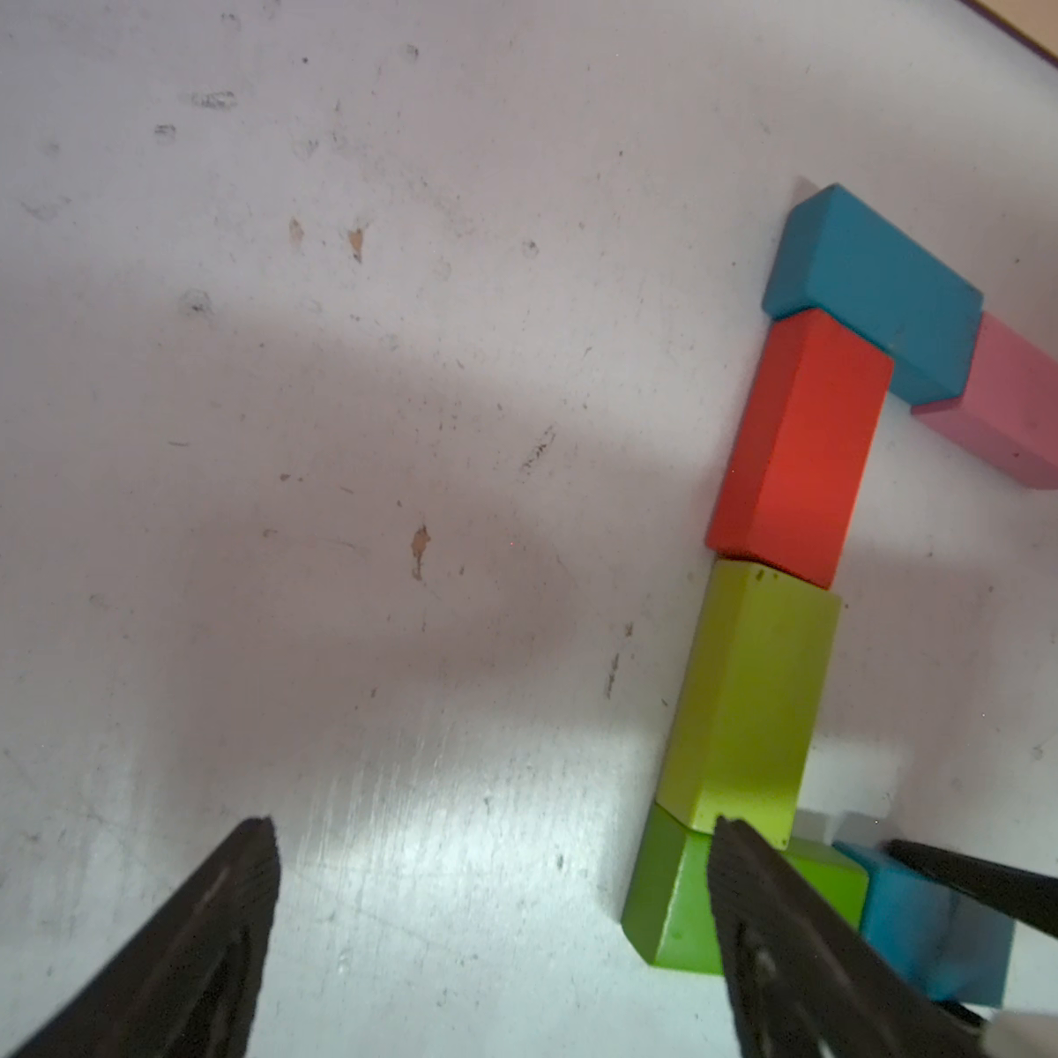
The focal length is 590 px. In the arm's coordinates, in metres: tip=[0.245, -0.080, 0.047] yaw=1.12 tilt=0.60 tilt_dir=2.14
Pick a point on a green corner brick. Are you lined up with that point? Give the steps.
Green corner brick: at (741, 740)
Going straight down, the gripper lands at: (432, 772)
Offset right in the image ≈ 0.070 m
Offset up in the image ≈ 0.003 m
Image right, in the arm's axes = (cos(yaw), sin(yaw)) = (cos(1.12), sin(1.12)) = (0.436, 0.900)
Image up, in the arm's axes = (-sin(yaw), cos(yaw)) = (-0.900, 0.436)
Move = offset right * image right + offset up * image up = 0.070 * (0.436, 0.900) + 0.003 * (-0.900, 0.436) = (0.028, 0.064) m
New position = tip + move = (0.245, -0.080) + (0.028, 0.064) = (0.273, -0.016) m
Length of the move = sqrt(0.028^2 + 0.064^2) = 0.070 m
Lined up (within 0.02 m)? 0.070 >= 0.02, so no
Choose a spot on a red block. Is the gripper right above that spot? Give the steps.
Red block: at (823, 376)
Going straight down, the gripper lands at: (432, 772)
Offset right in the image ≈ 0.094 m
Offset up in the image ≈ 0.084 m
Image right, in the arm's axes = (cos(yaw), sin(yaw)) = (cos(1.12), sin(1.12)) = (0.436, 0.900)
Image up, in the arm's axes = (-sin(yaw), cos(yaw)) = (-0.900, 0.436)
Move = offset right * image right + offset up * image up = 0.094 * (0.436, 0.900) + 0.084 * (-0.900, 0.436) = (-0.035, 0.121) m
New position = tip + move = (0.245, -0.080) + (-0.035, 0.121) = (0.210, 0.041) m
Length of the move = sqrt((-0.035)^2 + 0.121^2) = 0.126 m
Lined up (within 0.02 m)? 0.126 >= 0.02, so no
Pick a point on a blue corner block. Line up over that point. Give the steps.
Blue corner block: at (852, 270)
Going straight down, the gripper lands at: (432, 772)
Offset right in the image ≈ 0.104 m
Offset up in the image ≈ 0.110 m
Image right, in the arm's axes = (cos(yaw), sin(yaw)) = (cos(1.12), sin(1.12)) = (0.436, 0.900)
Image up, in the arm's axes = (-sin(yaw), cos(yaw)) = (-0.900, 0.436)
Move = offset right * image right + offset up * image up = 0.104 * (0.436, 0.900) + 0.110 * (-0.900, 0.436) = (-0.054, 0.142) m
New position = tip + move = (0.245, -0.080) + (-0.054, 0.142) = (0.191, 0.062) m
Length of the move = sqrt((-0.054)^2 + 0.142^2) = 0.152 m
Lined up to begin with (within 0.02 m)? 0.152 >= 0.02, so no
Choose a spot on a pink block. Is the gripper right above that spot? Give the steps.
Pink block: at (1028, 413)
Going straight down, the gripper lands at: (432, 772)
Offset right in the image ≈ 0.170 m
Offset up in the image ≈ 0.080 m
Image right, in the arm's axes = (cos(yaw), sin(yaw)) = (cos(1.12), sin(1.12)) = (0.436, 0.900)
Image up, in the arm's axes = (-sin(yaw), cos(yaw)) = (-0.900, 0.436)
Move = offset right * image right + offset up * image up = 0.170 * (0.436, 0.900) + 0.080 * (-0.900, 0.436) = (0.002, 0.188) m
New position = tip + move = (0.245, -0.080) + (0.002, 0.188) = (0.247, 0.108) m
Length of the move = sqrt(0.002^2 + 0.188^2) = 0.188 m
Lined up (within 0.02 m)? 0.188 >= 0.02, so no
